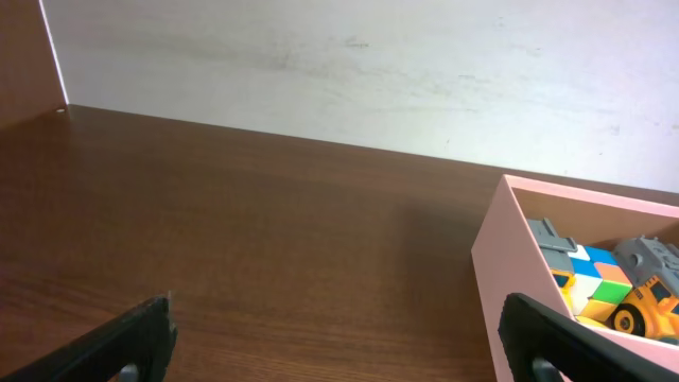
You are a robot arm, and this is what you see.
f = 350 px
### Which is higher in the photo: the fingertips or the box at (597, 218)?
The box at (597, 218).

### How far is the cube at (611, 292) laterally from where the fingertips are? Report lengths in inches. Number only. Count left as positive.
-9.6

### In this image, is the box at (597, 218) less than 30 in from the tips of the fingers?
Yes.

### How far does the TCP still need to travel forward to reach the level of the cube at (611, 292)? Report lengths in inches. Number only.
6.5

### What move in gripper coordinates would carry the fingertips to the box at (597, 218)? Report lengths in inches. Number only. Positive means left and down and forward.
-10.3, 4.1, 9.0

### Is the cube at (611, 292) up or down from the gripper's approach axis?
down

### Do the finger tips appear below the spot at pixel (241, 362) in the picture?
No.

